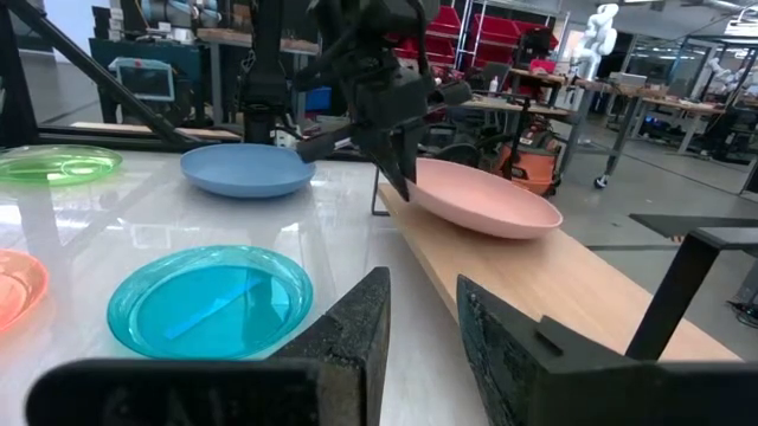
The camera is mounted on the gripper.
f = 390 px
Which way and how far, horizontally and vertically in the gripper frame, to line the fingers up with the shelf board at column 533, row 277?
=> In the end effector's frame, pointing the fingers straight at the shelf board at column 533, row 277 calls for a shift of 0.127 m to the right and 0.119 m down.
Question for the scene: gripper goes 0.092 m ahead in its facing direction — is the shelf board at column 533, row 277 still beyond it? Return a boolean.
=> True
